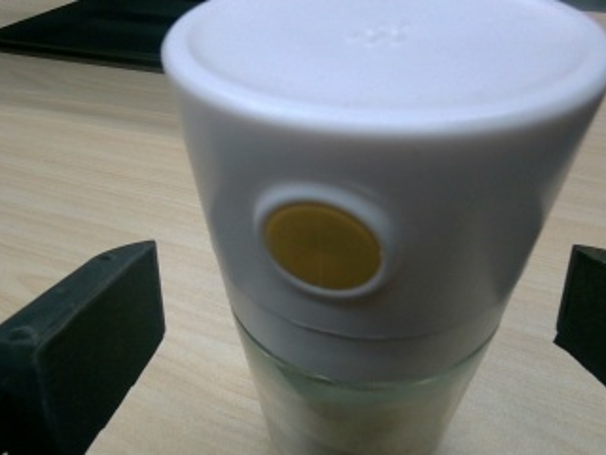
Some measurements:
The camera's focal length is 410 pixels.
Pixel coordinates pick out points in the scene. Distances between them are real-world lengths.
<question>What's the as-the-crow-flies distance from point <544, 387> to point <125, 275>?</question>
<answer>5.8 in</answer>
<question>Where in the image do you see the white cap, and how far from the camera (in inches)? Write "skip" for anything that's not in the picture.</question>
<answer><375, 190>, 1.5 in</answer>
